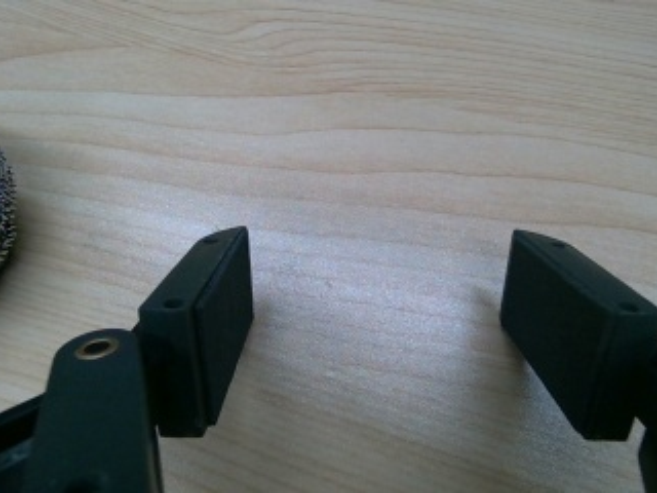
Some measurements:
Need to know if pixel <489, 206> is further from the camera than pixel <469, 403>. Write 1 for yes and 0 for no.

1

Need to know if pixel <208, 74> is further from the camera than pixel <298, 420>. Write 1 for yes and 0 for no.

1

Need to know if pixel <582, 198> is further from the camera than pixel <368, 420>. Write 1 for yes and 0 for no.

1

